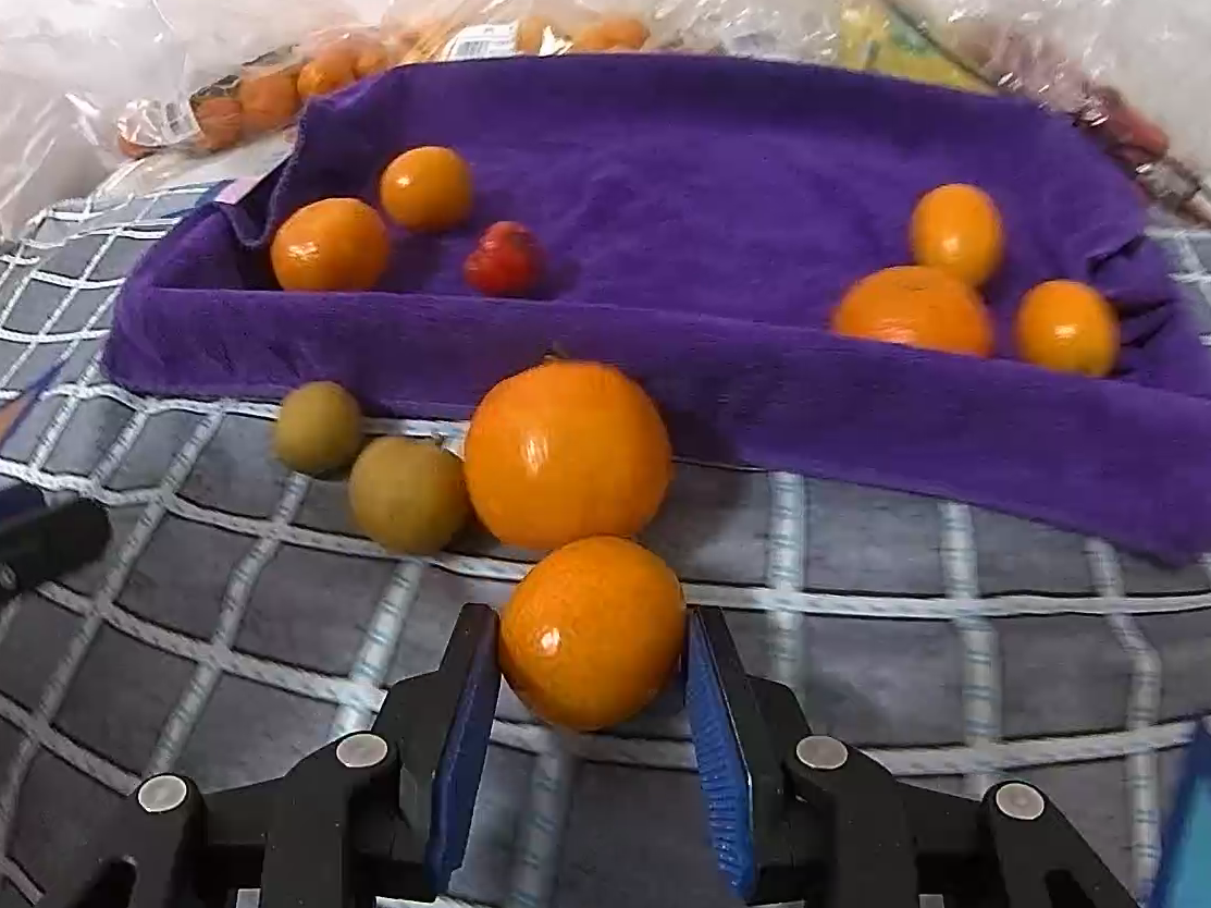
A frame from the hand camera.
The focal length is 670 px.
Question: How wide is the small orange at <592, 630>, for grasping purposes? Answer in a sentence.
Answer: Measured across, the small orange at <592, 630> comes to 3.4 cm.

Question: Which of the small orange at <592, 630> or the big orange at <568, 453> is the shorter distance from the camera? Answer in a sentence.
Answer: Of the two, the small orange at <592, 630> and the big orange at <568, 453>, the one nearest the camera is the small orange.

